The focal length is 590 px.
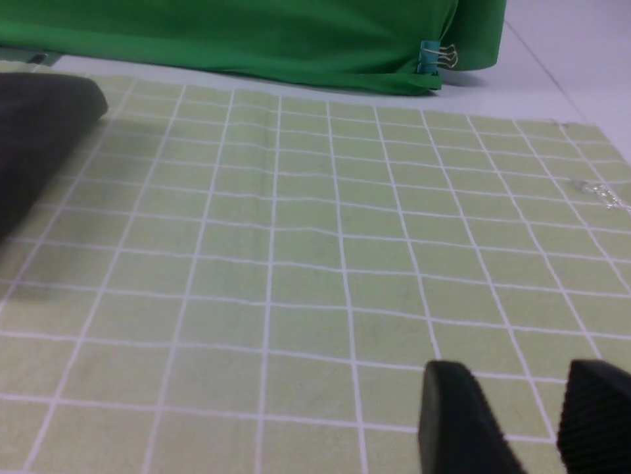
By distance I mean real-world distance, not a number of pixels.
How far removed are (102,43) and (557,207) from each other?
0.479 m

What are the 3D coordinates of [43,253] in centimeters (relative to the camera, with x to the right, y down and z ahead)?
(-16.6, 1.0, 36.2)

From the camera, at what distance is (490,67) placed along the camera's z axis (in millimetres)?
764

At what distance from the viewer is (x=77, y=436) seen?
10.48 inches

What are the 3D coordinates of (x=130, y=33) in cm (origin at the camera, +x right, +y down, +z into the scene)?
(-19.7, -21.6, 63.7)

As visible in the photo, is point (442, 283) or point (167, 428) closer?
point (167, 428)

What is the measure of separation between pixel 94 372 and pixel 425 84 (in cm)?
48.8

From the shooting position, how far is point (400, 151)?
1.782ft

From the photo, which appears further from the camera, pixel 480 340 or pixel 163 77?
pixel 163 77

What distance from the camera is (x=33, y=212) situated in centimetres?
39.6

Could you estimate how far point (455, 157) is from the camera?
0.547 metres

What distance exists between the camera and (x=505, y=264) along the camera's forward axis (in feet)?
1.381

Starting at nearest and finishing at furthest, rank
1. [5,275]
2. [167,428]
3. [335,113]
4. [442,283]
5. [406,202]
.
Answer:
1. [167,428]
2. [5,275]
3. [442,283]
4. [406,202]
5. [335,113]

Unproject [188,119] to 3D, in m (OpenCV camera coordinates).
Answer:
(-0.114, -0.106, 0.539)

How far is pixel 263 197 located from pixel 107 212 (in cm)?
11.3

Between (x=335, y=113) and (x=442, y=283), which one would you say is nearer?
(x=442, y=283)

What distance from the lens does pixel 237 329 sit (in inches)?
13.13

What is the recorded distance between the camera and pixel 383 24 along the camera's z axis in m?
0.633

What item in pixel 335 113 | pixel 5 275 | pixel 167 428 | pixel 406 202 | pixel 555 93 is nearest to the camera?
pixel 167 428

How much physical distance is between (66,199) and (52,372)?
15.7 cm

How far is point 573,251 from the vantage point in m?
0.445

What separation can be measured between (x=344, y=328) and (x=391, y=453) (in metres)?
0.083

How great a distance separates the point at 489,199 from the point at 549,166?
0.102 meters
